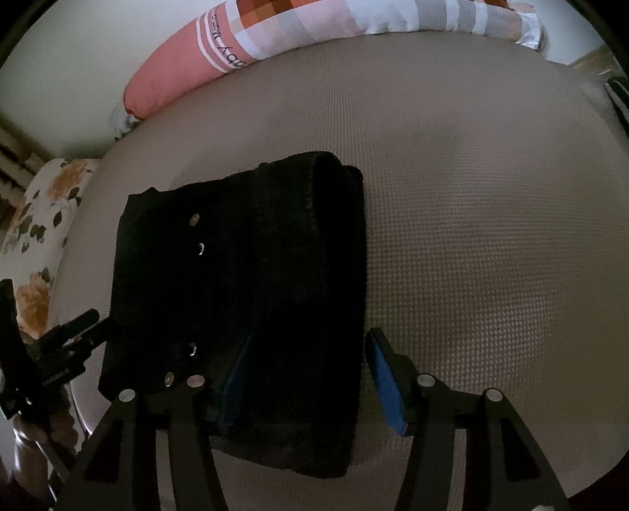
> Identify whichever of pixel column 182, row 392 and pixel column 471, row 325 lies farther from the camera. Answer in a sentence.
Measured from the camera, the farther of pixel column 182, row 392 and pixel column 471, row 325 is pixel column 471, row 325.
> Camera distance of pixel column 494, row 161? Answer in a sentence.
The distance from the camera to pixel column 494, row 161 is 14.8 centimeters.
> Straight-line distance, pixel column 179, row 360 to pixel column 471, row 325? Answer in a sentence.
The distance from pixel column 179, row 360 to pixel column 471, row 325 is 17.6 centimeters.
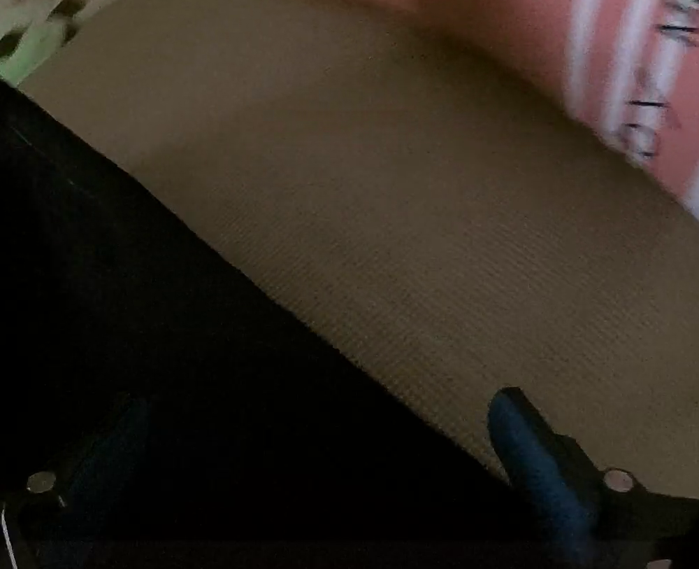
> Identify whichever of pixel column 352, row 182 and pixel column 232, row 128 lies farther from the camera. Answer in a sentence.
Measured from the camera, the farther of pixel column 352, row 182 and pixel column 232, row 128 is pixel column 232, row 128.
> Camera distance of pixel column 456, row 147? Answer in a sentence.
The distance from the camera to pixel column 456, row 147 is 22.9 centimeters.
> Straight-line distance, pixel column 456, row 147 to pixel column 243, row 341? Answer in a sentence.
The distance from pixel column 456, row 147 to pixel column 243, row 341 is 15.4 centimeters.
